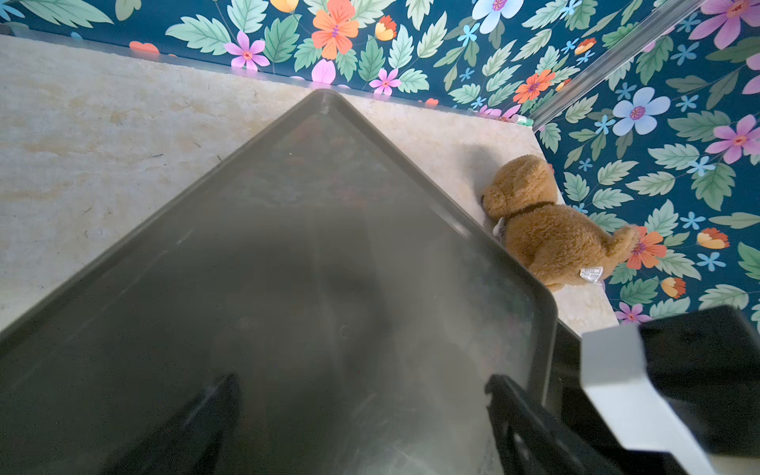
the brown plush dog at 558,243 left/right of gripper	right
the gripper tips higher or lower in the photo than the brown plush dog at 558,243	lower
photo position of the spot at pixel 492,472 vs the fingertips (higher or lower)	lower
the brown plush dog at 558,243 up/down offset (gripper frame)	9.6 cm down
